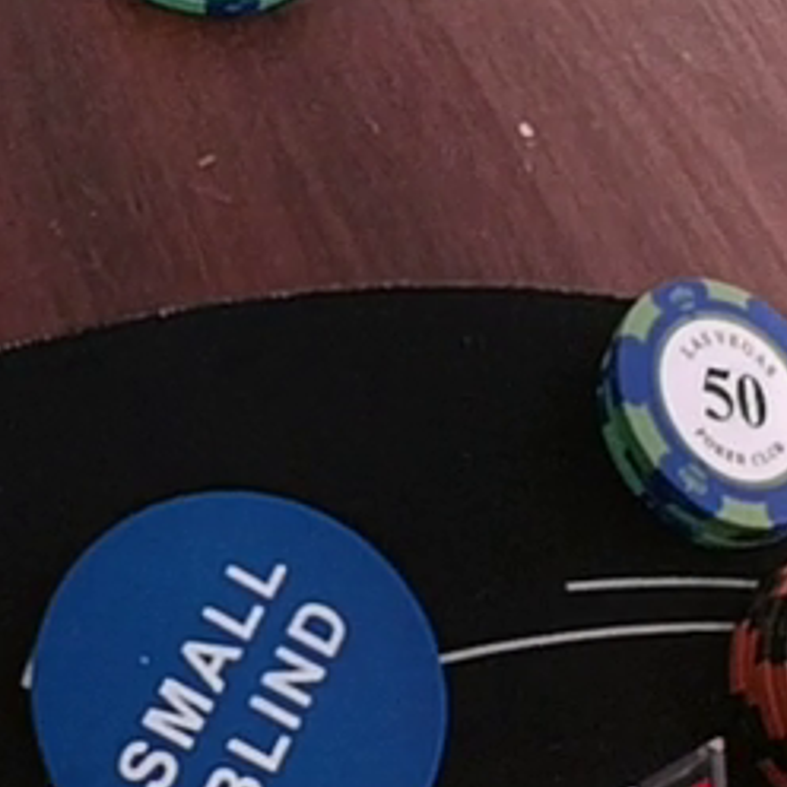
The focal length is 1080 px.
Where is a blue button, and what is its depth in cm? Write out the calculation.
Position in the image: (242, 715)
Endpoints: (33, 699), (445, 699)
Apparent size = 445 - 33 = 412 px
Physical size ~ 4.8 cm
Distance from the camera = focal length * physical size / apparent size = 1080 * 4.8 / 412 = 12.6 cm
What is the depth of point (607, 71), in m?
0.19
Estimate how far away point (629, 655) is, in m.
0.14
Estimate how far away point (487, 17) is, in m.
0.18
